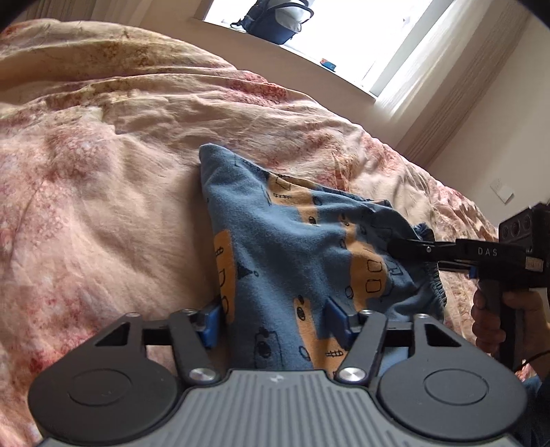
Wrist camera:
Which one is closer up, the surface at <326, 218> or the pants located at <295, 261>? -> The pants located at <295, 261> is closest.
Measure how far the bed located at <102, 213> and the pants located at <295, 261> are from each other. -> My estimate is 4.9 in.
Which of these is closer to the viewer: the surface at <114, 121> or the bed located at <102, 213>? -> It looks like the bed located at <102, 213> is nearer.
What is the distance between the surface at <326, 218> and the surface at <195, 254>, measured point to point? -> Estimated: 4.1 in.
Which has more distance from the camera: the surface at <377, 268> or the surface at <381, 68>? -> It would be the surface at <381, 68>.
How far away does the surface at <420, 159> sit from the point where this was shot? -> I'd say 61.3 in.
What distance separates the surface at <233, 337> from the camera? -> Depth: 4.7 in.
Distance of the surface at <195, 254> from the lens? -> Approximately 6.0 in.
